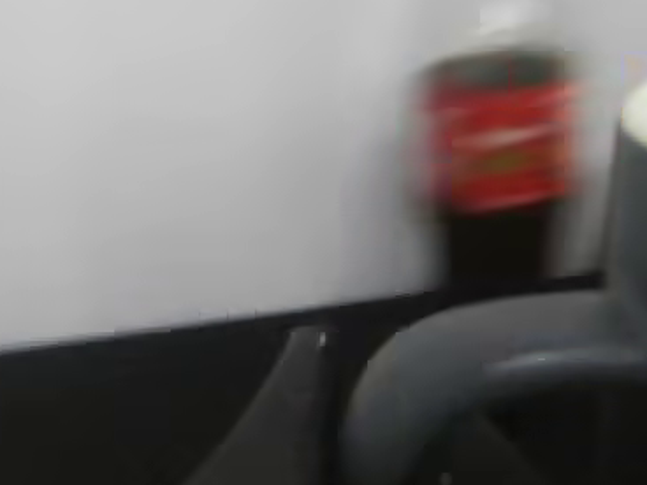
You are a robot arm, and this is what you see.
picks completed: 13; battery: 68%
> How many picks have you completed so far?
13 picks
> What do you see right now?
I see a blurry bottle of dark liquid with a red label and a white cap against a pale wall, with a dark surface and a curved grey object in front of it.
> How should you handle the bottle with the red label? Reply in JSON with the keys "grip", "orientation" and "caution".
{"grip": "firm but gentle, around the body", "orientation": "upright", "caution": "avoid squeezing or shaking it"}
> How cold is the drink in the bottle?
I can't tell its temperature from a photo.
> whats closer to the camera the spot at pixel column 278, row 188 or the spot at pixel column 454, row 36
The spot at pixel column 454, row 36.
